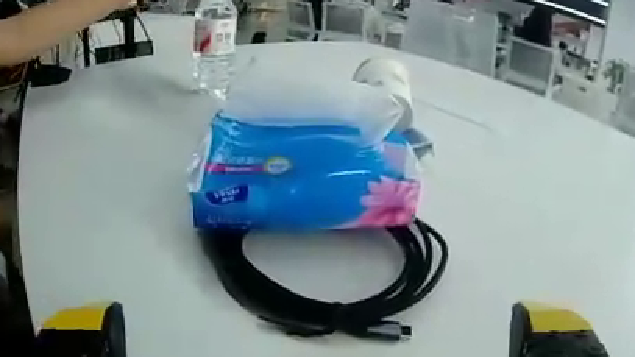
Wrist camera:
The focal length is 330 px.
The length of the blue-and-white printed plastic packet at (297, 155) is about 5.4 inches.
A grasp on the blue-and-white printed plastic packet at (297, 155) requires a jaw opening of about 3.5 inches.
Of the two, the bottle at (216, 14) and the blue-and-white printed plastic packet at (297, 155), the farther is the bottle.
